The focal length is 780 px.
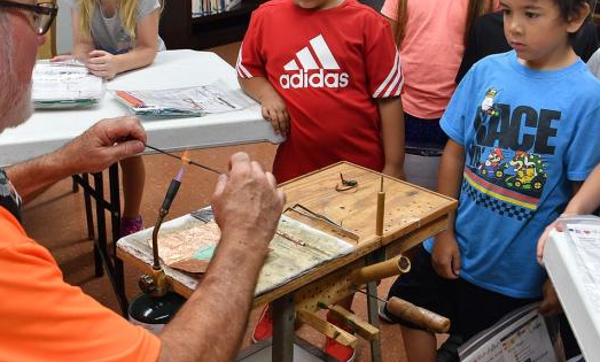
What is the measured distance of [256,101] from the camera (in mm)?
2289

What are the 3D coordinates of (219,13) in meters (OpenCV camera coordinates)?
(-0.58, -1.20, 5.58)

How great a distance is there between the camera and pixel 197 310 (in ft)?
3.53

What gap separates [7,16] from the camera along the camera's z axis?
3.36ft

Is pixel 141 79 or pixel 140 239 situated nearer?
pixel 140 239

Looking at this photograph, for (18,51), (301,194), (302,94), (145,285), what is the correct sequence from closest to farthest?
(18,51) → (145,285) → (301,194) → (302,94)

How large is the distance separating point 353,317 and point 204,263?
285 mm

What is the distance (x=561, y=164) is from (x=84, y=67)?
1.52m

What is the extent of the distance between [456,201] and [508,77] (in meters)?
0.38

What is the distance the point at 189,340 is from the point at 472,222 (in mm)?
994

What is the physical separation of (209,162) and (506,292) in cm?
218

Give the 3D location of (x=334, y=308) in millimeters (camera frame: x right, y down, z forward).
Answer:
(61, 229, 1405)

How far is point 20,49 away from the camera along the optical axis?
1063mm

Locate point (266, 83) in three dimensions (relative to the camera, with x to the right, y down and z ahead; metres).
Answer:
(-0.10, -0.28, 2.24)

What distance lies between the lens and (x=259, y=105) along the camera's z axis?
226cm

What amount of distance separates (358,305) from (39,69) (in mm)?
1278

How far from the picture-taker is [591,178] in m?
1.64

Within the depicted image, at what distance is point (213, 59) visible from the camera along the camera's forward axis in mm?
2787

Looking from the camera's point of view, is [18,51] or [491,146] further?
[491,146]

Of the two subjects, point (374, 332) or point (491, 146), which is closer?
point (374, 332)

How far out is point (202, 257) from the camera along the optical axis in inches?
53.0

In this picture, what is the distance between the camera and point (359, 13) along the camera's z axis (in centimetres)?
214

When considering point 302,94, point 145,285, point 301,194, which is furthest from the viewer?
point 302,94
